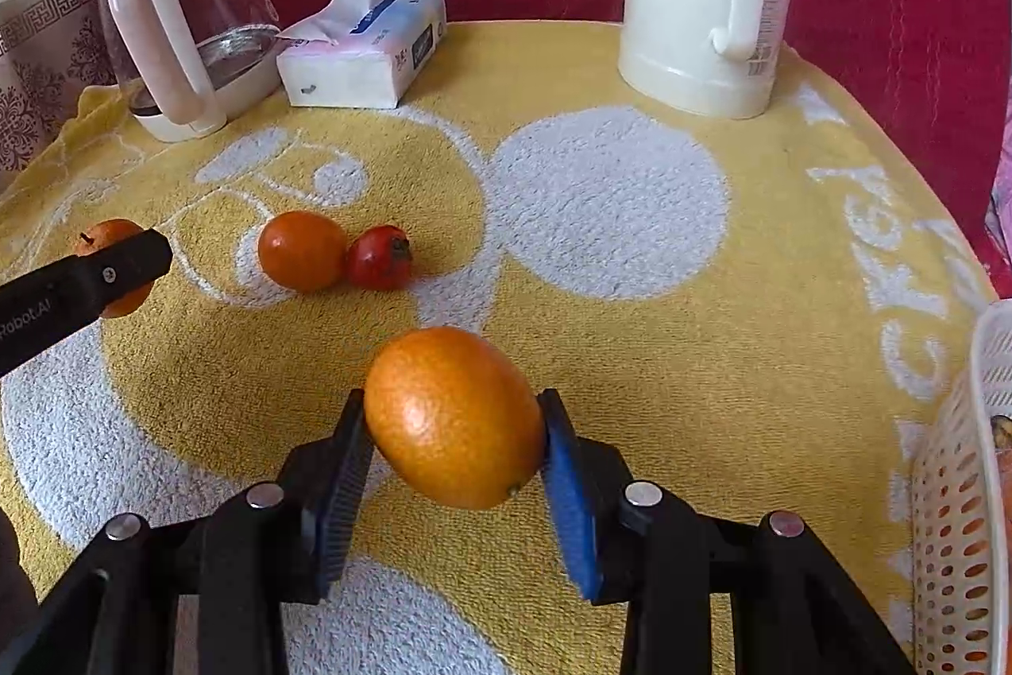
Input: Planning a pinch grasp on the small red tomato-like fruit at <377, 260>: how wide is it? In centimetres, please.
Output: ~2.8 centimetres.
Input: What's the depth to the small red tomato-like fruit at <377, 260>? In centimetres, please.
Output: ~20.4 centimetres.
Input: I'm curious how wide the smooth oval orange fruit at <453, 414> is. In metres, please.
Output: ~0.044 metres.
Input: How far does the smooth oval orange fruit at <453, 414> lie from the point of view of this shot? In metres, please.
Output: ~0.098 metres.
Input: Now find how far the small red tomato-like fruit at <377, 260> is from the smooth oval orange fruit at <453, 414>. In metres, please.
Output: ~0.116 metres.
